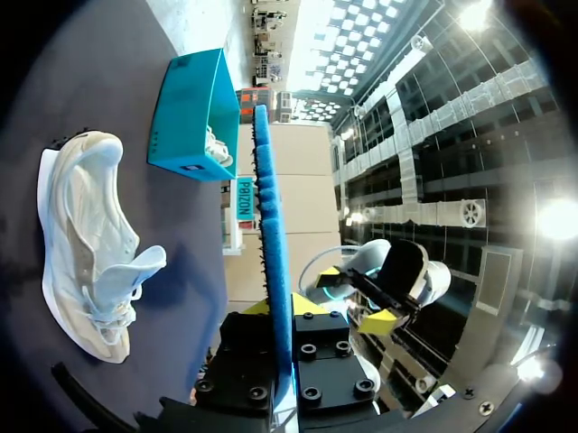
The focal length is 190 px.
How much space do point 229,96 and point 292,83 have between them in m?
7.765

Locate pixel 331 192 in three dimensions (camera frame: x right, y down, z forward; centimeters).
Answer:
(58.9, -37.8, 246.2)

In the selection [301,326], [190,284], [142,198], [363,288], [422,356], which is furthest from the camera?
[422,356]

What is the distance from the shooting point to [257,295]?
6.956ft

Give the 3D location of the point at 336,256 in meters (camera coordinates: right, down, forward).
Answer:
(0.606, 0.439, 2.280)

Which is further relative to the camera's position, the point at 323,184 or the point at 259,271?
the point at 323,184

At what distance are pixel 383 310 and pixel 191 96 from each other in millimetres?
491

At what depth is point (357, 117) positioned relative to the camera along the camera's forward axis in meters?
6.933

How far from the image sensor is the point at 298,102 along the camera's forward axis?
708.3 cm

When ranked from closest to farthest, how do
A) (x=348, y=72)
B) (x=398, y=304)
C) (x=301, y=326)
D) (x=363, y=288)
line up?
(x=301, y=326)
(x=398, y=304)
(x=363, y=288)
(x=348, y=72)

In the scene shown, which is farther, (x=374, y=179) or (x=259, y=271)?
(x=374, y=179)

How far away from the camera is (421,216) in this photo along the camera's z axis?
438.7 cm

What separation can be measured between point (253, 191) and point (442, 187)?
4.998 m

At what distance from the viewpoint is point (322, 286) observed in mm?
242

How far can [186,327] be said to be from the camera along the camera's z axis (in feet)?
1.467

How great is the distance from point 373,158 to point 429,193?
2.597m

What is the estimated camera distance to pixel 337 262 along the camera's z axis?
2.266 metres

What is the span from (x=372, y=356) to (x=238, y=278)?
7037 millimetres

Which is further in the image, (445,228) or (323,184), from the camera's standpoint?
(445,228)

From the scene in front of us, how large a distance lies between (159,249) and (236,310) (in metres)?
2.232

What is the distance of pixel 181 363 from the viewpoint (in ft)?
1.164

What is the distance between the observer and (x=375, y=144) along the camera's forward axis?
6266 mm

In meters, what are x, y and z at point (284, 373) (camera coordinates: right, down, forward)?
(-0.001, 0.067, 0.064)
